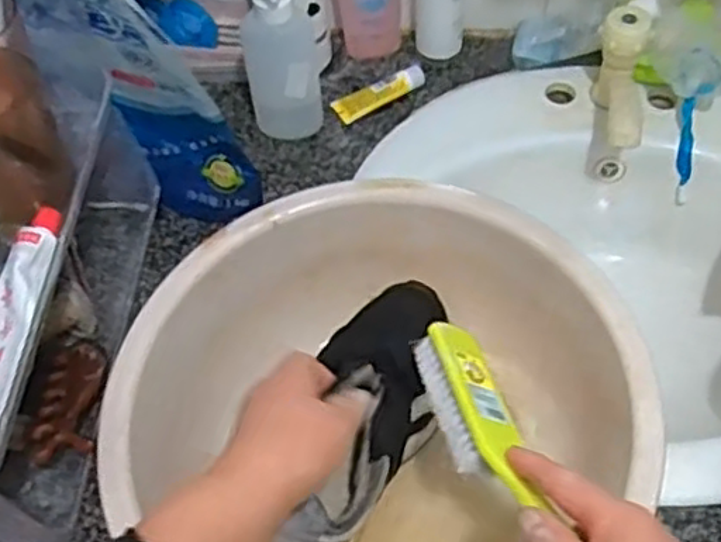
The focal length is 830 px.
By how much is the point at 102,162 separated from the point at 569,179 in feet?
1.408

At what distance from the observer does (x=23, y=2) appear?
60.6 centimetres

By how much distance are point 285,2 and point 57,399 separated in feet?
1.184

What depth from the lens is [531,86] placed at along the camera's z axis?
0.833 metres

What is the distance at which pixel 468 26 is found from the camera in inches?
35.15

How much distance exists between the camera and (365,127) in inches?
32.22

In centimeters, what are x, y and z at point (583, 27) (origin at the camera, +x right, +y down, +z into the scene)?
(22.1, -24.0, 82.5)

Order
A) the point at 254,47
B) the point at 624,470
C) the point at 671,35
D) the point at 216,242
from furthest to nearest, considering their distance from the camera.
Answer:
the point at 671,35 → the point at 254,47 → the point at 216,242 → the point at 624,470

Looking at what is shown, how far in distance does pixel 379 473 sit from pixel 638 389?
0.552 ft

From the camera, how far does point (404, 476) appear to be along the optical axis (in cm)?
59.5

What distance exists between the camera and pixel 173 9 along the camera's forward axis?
821 millimetres

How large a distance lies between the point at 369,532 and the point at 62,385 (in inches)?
10.25

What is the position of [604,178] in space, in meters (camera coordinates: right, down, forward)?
(0.238, -0.090, 0.806)

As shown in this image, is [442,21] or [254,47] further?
[442,21]

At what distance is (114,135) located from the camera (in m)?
0.688

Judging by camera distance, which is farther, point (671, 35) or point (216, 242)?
point (671, 35)

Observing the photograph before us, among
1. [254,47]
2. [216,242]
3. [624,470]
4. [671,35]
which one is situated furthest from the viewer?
[671,35]

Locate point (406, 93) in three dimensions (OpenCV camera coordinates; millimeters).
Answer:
(46, -175, 830)

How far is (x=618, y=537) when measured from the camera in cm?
36.3

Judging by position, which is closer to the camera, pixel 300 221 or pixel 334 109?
pixel 300 221

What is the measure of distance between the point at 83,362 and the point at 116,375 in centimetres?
13.6

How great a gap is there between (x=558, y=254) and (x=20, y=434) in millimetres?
403

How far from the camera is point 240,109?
32.94 inches
